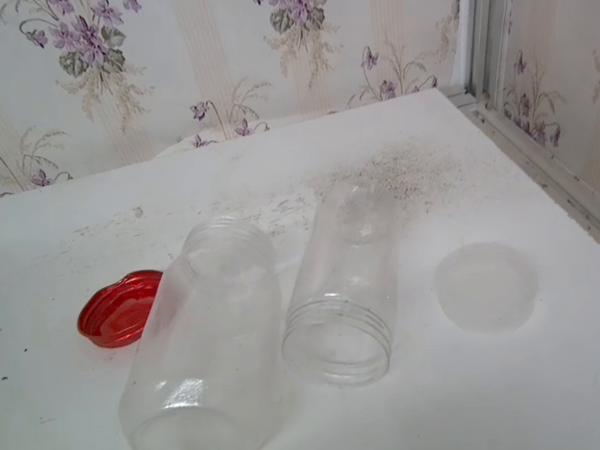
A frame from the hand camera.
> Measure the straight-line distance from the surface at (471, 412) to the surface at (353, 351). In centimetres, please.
Around 8.1 cm, point to point.
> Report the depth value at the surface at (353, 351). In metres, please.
Close to 0.277 m.
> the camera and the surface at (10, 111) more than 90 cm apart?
no
